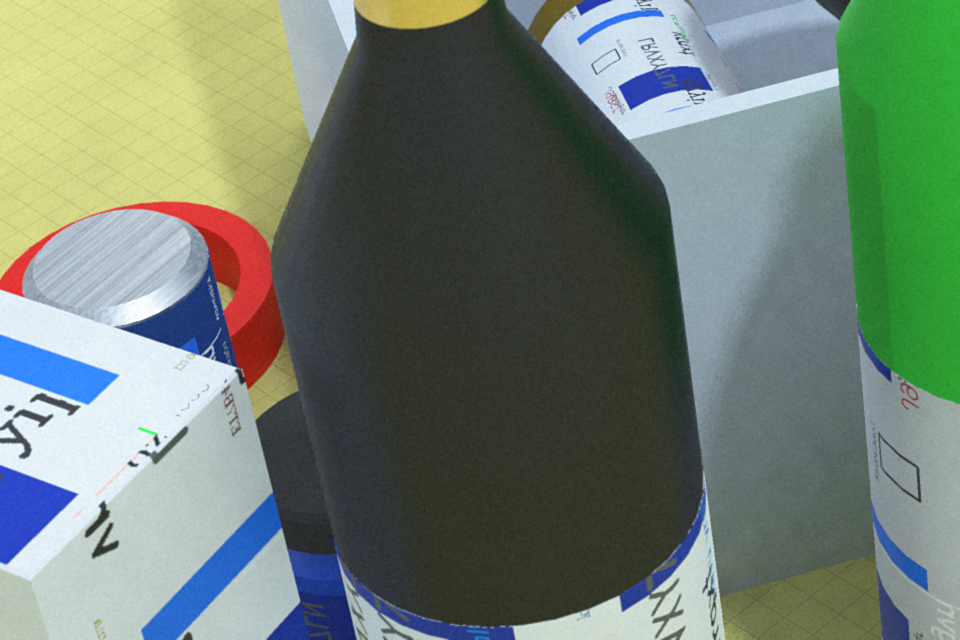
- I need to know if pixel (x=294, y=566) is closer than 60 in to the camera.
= yes
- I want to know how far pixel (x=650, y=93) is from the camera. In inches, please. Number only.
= 37.8
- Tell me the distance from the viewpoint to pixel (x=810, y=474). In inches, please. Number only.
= 33.4
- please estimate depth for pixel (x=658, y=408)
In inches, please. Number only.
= 25.0
